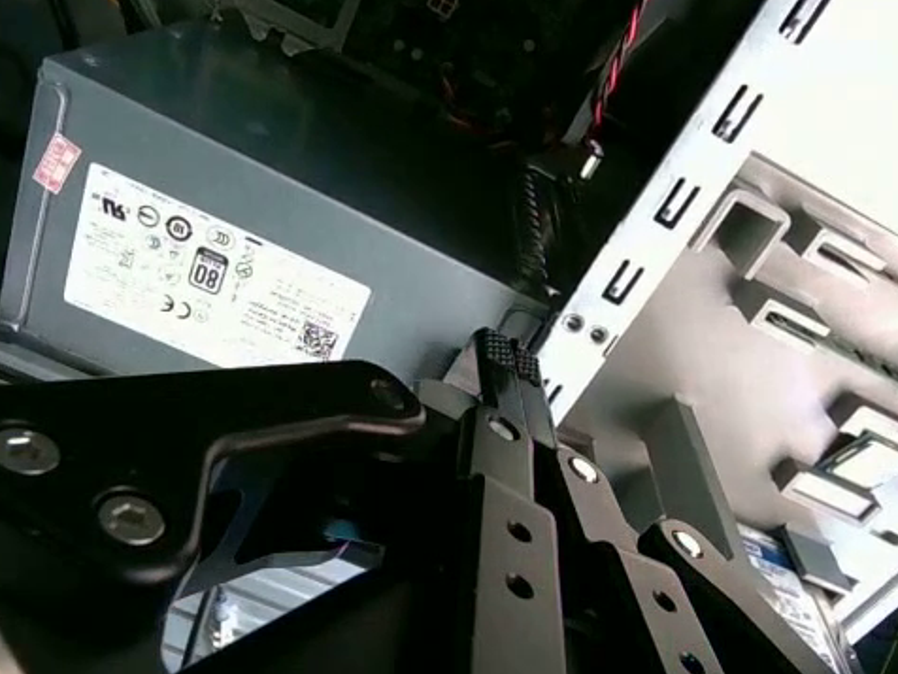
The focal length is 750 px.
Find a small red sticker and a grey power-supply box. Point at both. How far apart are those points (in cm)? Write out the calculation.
Small red sticker: at (59, 159), depth ≈ 18.6 cm
Grey power-supply box: at (234, 204), depth ≈ 19.1 cm
Offset in the image plane ≈ 4.4 cm
Depth offset = 19.1 - 18.6 = 0.5 cm
Distance = √(offset in the image plane² + depth offset²) = √(4.4² + 0.5²) = 4.4 cm
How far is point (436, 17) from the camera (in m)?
0.284
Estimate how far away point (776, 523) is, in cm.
43.3
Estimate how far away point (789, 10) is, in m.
0.148
